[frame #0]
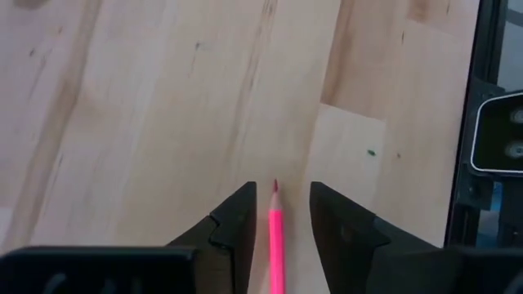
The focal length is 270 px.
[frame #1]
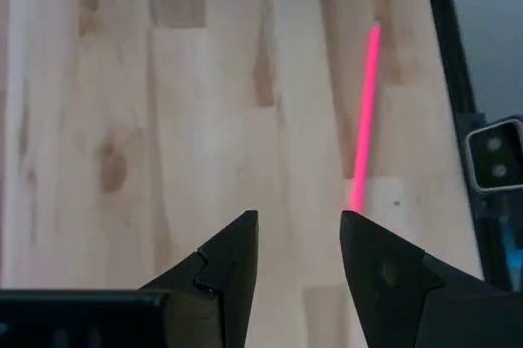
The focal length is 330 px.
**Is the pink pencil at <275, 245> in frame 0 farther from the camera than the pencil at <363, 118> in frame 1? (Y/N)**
N

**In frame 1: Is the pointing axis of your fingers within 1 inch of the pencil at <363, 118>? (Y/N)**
N

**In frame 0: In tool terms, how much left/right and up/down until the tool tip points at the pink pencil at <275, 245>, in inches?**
left by 0.2 inches; down by 1.5 inches

